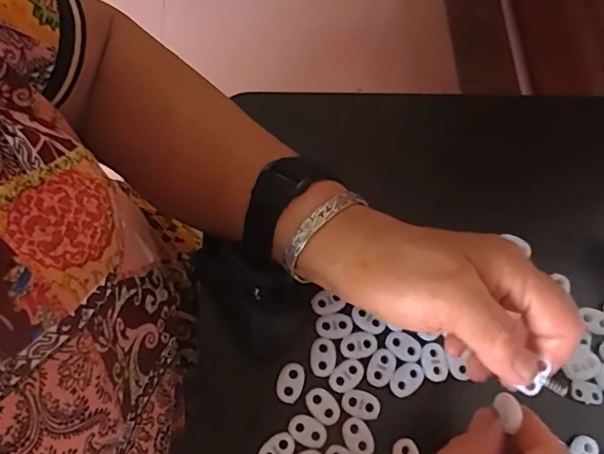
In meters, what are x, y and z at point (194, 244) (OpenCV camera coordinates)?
(-0.087, 0.014, 0.428)

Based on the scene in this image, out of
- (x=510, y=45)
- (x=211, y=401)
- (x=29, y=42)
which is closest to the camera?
(x=29, y=42)

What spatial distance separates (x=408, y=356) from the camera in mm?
326

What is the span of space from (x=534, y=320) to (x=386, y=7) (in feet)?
4.489

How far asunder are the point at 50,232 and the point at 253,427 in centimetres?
20.9

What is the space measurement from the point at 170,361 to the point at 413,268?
0.172m

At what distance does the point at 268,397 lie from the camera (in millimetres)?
377

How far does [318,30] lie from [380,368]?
1.288 m

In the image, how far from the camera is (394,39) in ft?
4.709

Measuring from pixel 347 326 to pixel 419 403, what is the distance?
0.062m

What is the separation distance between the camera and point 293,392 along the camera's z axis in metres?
0.317

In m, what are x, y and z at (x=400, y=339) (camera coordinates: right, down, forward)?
(0.061, 0.069, 0.329)

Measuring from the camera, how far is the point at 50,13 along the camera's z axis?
0.282m

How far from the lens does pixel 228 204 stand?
329mm

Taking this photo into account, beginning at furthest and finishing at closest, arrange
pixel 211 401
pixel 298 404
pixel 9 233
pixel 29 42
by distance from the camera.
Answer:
pixel 211 401 > pixel 298 404 > pixel 29 42 > pixel 9 233

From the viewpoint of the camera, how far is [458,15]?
1.449 metres

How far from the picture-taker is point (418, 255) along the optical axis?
232mm

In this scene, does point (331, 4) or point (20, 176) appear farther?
point (331, 4)

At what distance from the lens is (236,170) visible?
32.5cm

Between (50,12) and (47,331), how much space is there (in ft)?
0.553

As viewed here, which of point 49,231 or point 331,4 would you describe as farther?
point 331,4

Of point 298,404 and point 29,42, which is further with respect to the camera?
point 298,404

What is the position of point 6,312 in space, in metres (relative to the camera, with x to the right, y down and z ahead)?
(-0.120, 0.034, 0.217)
